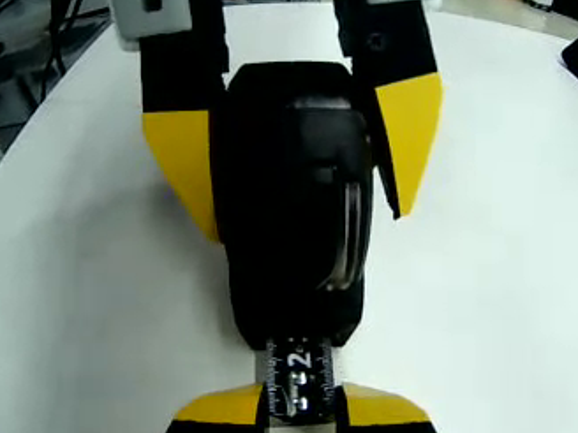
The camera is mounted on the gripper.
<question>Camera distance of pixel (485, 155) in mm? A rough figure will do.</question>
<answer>About 211 mm</answer>
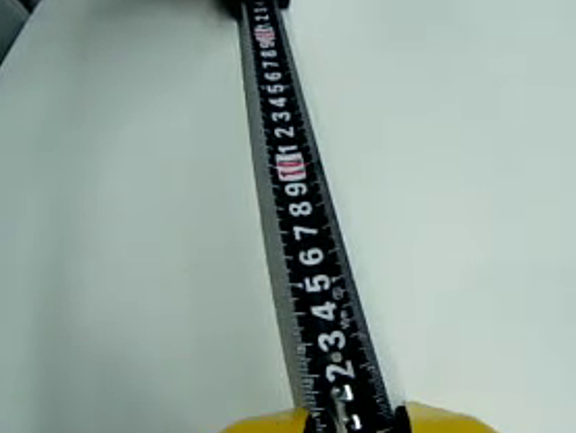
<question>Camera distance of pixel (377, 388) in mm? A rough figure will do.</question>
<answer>About 117 mm</answer>
